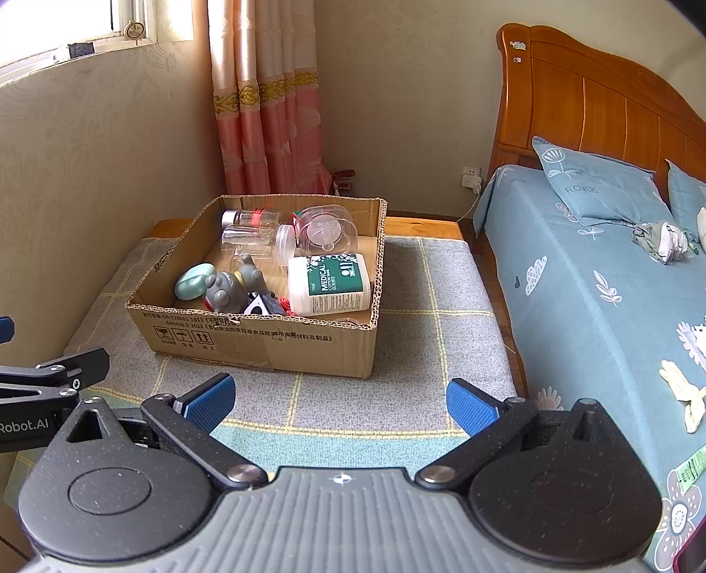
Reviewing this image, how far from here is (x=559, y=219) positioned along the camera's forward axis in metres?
0.796

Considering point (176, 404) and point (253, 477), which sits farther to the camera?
point (176, 404)

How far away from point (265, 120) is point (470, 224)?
107.1cm

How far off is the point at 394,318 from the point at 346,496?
335 mm

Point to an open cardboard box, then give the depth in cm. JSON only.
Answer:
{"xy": [264, 347], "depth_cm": 29.6}

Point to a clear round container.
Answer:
[324,229]

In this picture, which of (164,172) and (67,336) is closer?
(67,336)

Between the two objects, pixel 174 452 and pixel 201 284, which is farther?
pixel 201 284

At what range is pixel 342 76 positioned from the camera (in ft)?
3.644

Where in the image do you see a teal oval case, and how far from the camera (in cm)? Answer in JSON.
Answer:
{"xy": [194, 280], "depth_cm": 35.3}

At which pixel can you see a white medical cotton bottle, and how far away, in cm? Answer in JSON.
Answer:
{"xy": [329, 284], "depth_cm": 33.1}

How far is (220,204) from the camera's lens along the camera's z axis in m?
0.463

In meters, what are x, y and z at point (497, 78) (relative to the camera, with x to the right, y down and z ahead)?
(0.645, -0.928, 1.012)

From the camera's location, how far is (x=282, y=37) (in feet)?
2.210

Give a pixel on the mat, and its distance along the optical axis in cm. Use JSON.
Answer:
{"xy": [441, 321], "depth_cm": 37.4}

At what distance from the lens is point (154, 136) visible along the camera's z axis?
0.507 m

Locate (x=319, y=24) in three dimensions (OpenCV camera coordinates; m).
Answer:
(-0.087, -1.104, 0.953)

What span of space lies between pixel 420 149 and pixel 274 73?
824mm

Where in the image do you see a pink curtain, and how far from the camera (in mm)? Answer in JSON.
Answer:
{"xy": [269, 110], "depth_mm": 711}

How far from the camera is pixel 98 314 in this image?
38.0 centimetres

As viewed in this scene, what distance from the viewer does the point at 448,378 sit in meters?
0.318

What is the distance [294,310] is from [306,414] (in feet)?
0.348

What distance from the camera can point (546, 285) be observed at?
2.399ft
